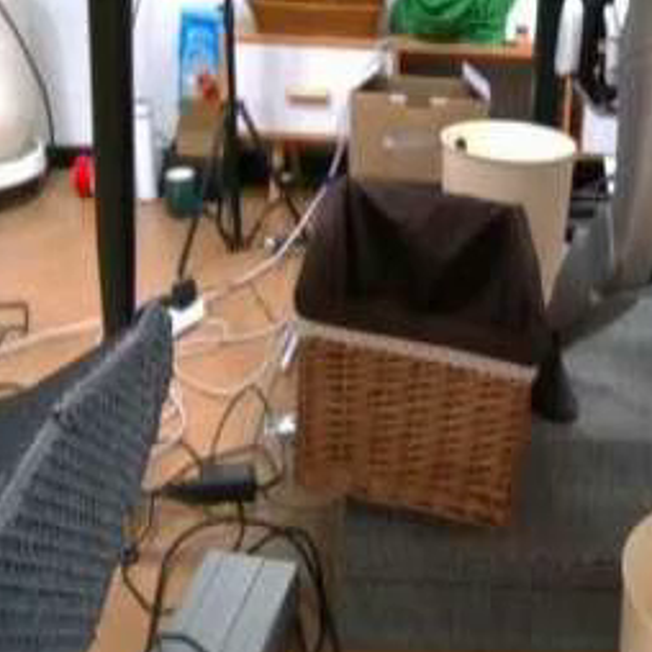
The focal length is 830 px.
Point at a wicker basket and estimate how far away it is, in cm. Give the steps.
Pixel: (406, 424)
Opposite edges: (298, 404), (522, 449)
Span in pixels = sqrt((522 - 298)**2 + (449 - 404)**2) = 228 px
Physical span ~ 29.4 cm
Distance from the camera = focal length * physical span / span in pixels = 830 * 29.4 / 228 = 107.0 cm
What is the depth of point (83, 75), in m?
2.645
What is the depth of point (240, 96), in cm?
239.3
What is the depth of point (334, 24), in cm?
235.7
